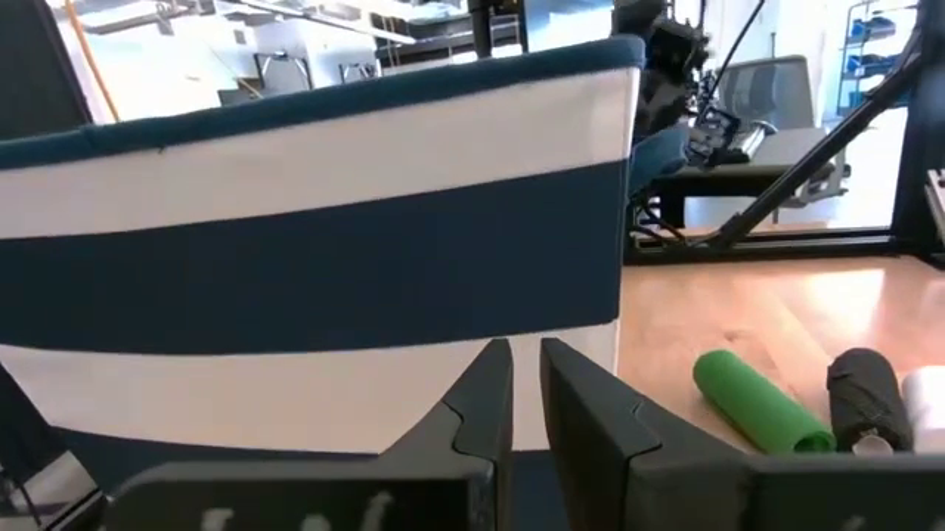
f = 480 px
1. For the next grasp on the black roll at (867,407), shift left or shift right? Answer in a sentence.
The side of the gripper that the black roll at (867,407) is on is the right.
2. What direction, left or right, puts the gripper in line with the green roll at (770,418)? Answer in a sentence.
With the gripper as reference, the green roll at (770,418) sits to the right.
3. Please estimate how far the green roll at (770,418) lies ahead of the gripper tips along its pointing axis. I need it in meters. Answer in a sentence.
Counting only the direction the gripper points, the green roll at (770,418) is ahead of the jaw tips by 0.166 meters.
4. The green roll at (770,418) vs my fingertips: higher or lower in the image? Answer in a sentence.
In the image, the green roll at (770,418) appears lower than the fingertips.
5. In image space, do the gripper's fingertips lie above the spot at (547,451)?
Yes.
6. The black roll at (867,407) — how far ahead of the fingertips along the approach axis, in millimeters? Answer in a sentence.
The black roll at (867,407) lies ahead of the gripper tips, along the gripper axis, by 154 millimeters.
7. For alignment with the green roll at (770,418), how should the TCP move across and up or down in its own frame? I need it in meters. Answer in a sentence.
The sideways and vertical offset from the gripper's axis to the green roll at (770,418) is 0.184 meters right and 0.144 meters down.
